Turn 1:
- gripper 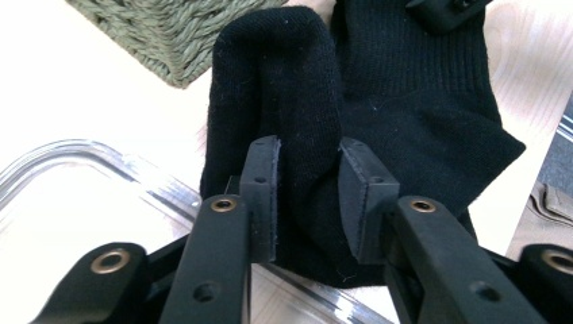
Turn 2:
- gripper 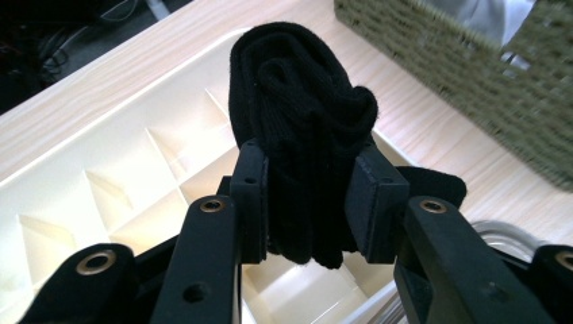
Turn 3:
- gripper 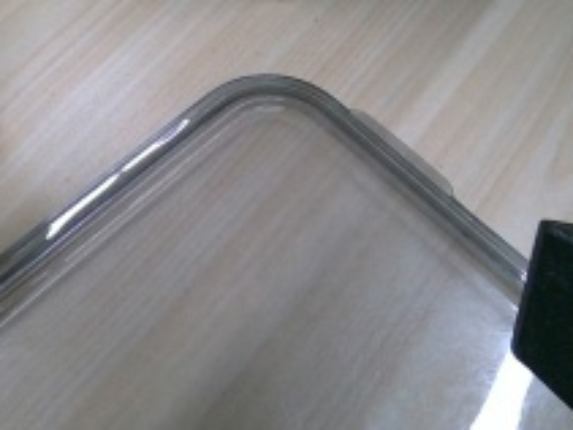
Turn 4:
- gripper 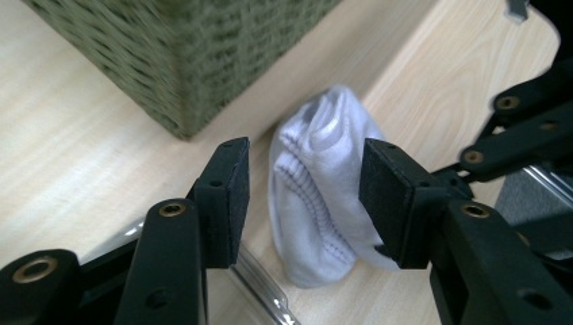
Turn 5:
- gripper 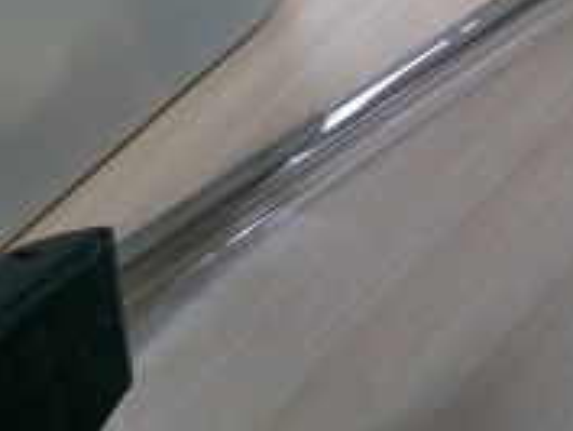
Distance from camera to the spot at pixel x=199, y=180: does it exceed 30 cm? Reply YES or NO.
NO

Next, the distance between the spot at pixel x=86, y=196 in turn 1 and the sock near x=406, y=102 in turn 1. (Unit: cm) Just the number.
15.5

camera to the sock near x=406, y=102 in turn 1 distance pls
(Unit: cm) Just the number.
14.4

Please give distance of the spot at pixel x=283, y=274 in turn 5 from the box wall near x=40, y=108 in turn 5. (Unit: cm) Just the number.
6.2

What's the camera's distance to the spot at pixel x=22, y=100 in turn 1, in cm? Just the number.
14.3

